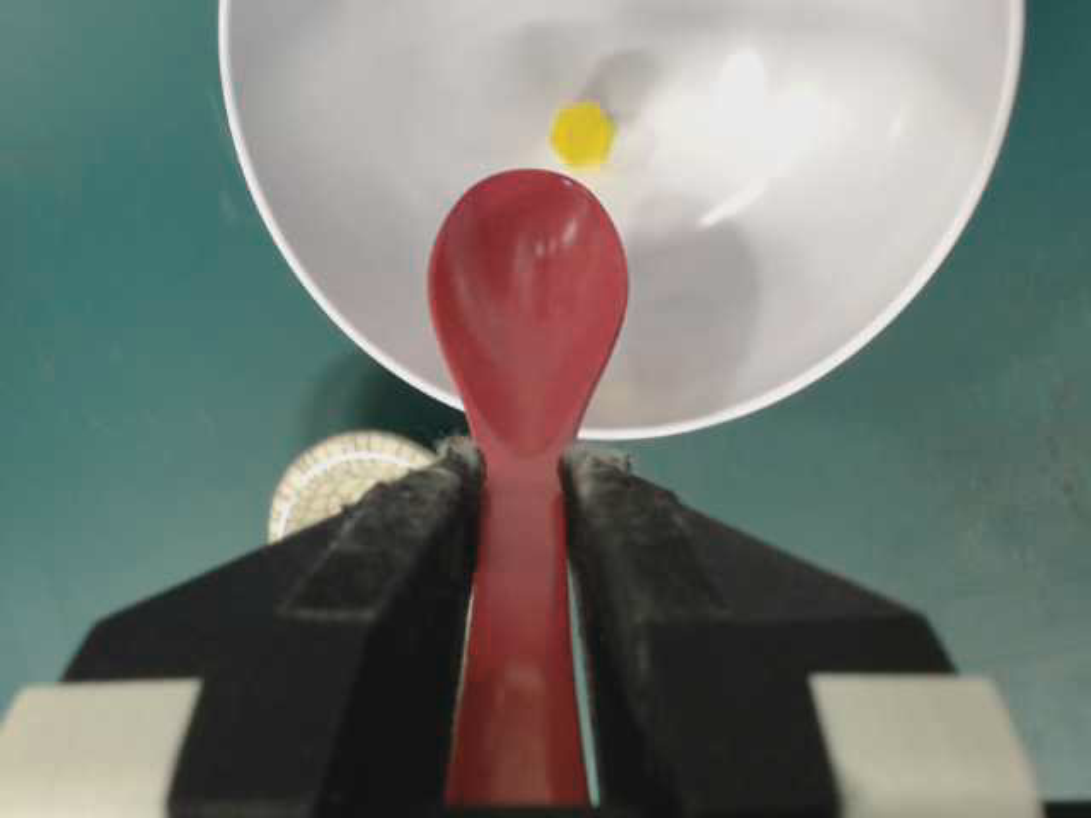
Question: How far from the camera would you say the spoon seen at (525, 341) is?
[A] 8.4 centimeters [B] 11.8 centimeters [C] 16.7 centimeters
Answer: C

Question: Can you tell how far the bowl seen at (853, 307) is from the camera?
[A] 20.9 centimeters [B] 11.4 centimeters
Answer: A

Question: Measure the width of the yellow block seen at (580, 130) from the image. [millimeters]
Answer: 14 millimeters.

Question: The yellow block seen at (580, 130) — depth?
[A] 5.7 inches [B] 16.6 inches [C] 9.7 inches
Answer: C

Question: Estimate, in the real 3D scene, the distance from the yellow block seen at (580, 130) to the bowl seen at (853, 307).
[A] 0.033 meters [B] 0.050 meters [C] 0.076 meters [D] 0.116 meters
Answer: C

